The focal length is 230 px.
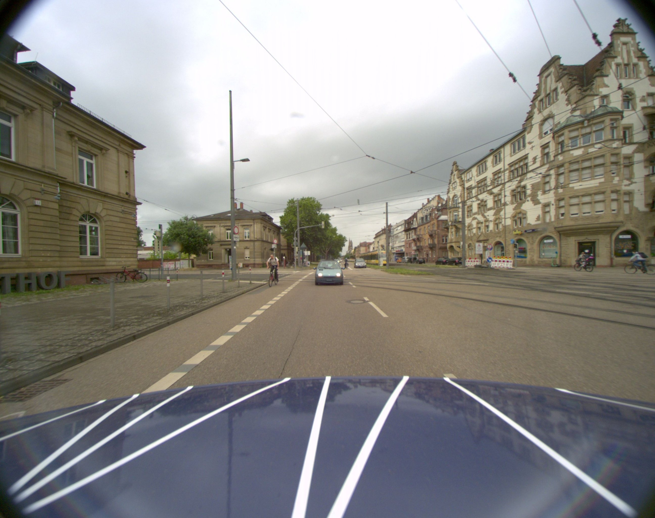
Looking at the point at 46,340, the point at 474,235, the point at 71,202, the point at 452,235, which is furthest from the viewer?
the point at 452,235

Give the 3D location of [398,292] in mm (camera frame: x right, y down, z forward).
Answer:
(3191, 1417, 10572)

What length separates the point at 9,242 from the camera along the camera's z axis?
10.7m

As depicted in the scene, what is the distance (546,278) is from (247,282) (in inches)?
798

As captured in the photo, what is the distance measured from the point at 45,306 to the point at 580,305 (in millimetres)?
17898

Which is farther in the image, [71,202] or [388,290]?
[71,202]

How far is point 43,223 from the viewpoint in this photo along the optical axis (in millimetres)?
11447

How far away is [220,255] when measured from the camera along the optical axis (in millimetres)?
44719

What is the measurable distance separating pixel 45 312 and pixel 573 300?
691 inches

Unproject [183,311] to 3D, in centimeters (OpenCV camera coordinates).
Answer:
(-470, 163, 744)

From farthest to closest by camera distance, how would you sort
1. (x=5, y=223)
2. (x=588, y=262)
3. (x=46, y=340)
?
(x=588, y=262) → (x=5, y=223) → (x=46, y=340)

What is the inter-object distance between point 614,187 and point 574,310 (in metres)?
27.5

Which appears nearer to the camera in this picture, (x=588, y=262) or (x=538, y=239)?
(x=588, y=262)

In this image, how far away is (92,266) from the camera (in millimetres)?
14180

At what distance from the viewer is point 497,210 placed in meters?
36.9

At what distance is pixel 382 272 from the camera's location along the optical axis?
2491 centimetres

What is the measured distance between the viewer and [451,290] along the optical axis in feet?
35.4

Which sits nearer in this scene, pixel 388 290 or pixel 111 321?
pixel 111 321

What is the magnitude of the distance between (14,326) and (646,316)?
1600cm

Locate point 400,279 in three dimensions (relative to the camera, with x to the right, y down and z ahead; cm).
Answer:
(531, 131, 1698)

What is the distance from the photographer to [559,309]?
6.77m

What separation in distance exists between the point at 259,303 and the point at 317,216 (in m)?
46.7

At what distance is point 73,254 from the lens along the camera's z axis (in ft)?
43.2
